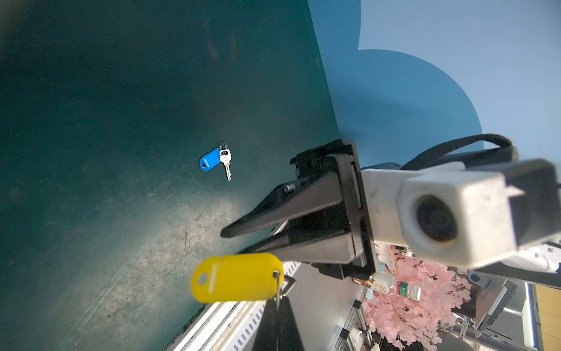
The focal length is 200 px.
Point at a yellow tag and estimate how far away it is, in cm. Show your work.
Position in the image: (237, 278)
Endpoints: (191, 280), (283, 275)
Span in the image = √((283 − 191)² + (280 − 275)²) = 92 px
Physical span ≈ 5.6 cm
Distance from the camera = focal length × physical span / span in the image = 200 × 5.6 / 92 = 12.2 cm
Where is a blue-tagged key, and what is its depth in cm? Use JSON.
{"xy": [215, 159], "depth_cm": 33.8}
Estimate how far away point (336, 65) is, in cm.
56.4
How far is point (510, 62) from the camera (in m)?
0.394
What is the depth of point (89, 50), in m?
0.226
